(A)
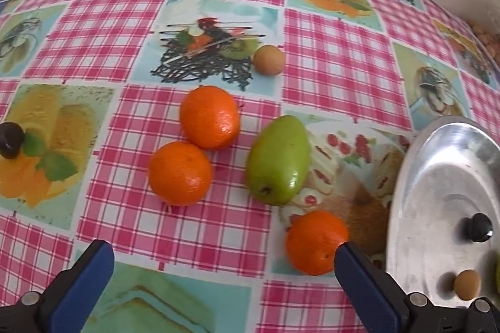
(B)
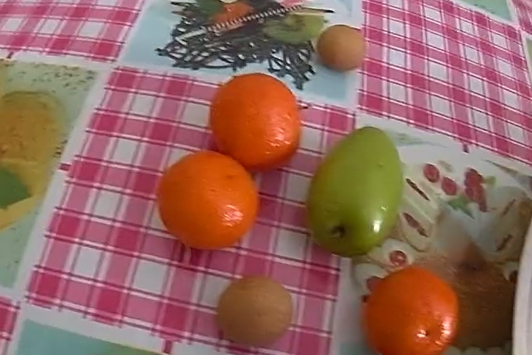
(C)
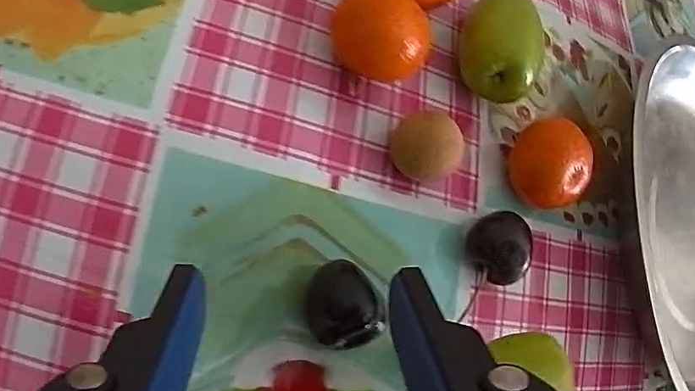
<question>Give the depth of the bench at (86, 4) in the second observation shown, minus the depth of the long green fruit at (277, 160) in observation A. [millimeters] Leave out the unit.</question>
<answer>82</answer>
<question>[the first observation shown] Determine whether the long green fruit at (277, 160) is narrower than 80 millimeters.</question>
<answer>yes</answer>
